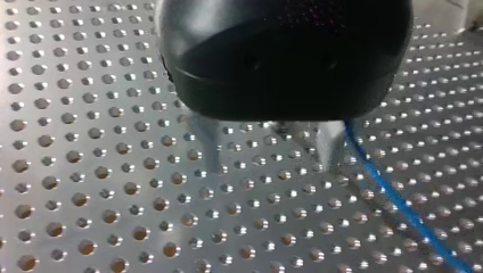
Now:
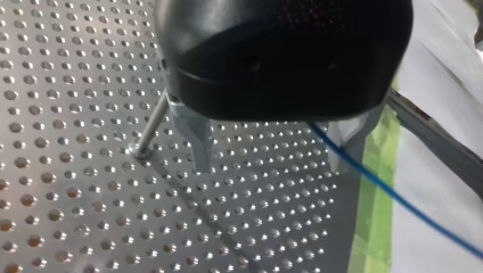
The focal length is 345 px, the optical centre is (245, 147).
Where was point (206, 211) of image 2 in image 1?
[361, 186]
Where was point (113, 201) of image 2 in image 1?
[260, 178]
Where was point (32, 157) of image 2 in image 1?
[176, 135]
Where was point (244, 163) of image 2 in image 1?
[393, 131]
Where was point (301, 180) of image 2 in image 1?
[464, 148]
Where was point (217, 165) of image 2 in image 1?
[362, 135]
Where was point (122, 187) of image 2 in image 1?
[267, 162]
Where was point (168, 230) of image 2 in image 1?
[322, 208]
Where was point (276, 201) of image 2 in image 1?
[439, 174]
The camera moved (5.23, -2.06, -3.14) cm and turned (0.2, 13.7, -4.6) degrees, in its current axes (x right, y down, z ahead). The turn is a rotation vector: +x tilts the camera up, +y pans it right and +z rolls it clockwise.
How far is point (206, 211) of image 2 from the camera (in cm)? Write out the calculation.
Same point in image 1: (361, 186)
Lens distortion: small
With the camera's turn undone = (361, 186) rotated by (-0.2, -13.7, 4.6) degrees = (271, 191)
Parallax in x = 271 - 206 = 65 px
Pixels from centre = 271 - 245 = 26 px
Depth = (focal length * move right - pixels from centre * move ahead) / parallax = (345 * 5.23 - 26 * (-3.14)) / 65 = (1804.35 - (-81.64)) / 65 = 1885.99 / 65 = 29.0 cm
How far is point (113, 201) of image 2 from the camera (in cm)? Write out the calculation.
Same point in image 1: (260, 178)
Lens distortion: small
With the camera's turn undone = (260, 178) rotated by (-0.2, -13.7, 4.6) degrees = (174, 178)
Parallax in x = 174 - 113 = 61 px
Pixels from centre = 174 - 245 = -71 px
Depth = (focal length * move right - pixels from centre * move ahead) / parallax = (345 * 5.23 - (-71) * (-3.14)) / 61 = (1804.35 - 222.94) / 61 = 1581.41 / 61 = 25.9 cm
